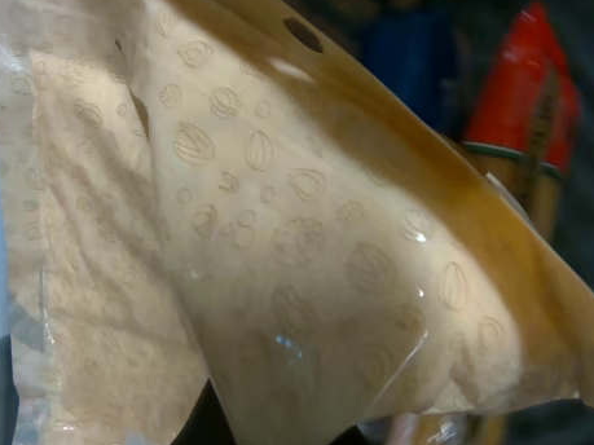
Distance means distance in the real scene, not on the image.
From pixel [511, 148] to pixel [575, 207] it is 5.5 centimetres.
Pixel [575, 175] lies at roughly 27.4 centimetres from the camera.
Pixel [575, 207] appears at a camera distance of 27.4 centimetres.
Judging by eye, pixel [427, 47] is 28.5 centimetres from the camera.
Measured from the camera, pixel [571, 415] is 27.8 centimetres away.
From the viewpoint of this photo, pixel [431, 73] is 28.7 centimetres away.
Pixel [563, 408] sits 28.1 centimetres from the camera.
